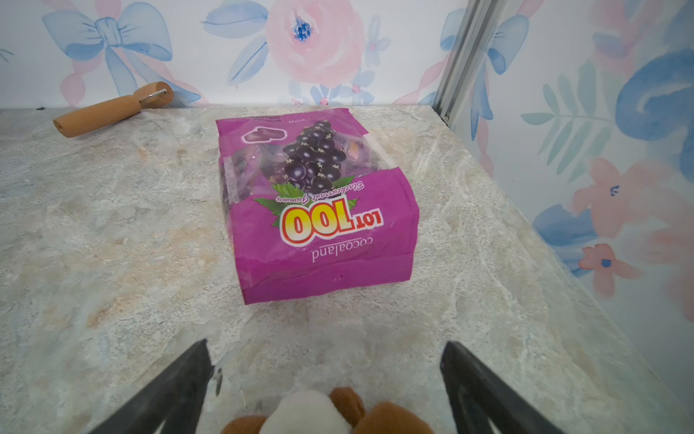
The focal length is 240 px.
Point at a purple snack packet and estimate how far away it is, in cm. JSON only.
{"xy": [321, 210], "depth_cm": 17.1}
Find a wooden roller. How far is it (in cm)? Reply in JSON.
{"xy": [153, 95], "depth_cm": 33.9}
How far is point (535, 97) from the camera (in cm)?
29.6
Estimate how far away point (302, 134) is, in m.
0.221
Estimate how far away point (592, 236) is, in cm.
24.3
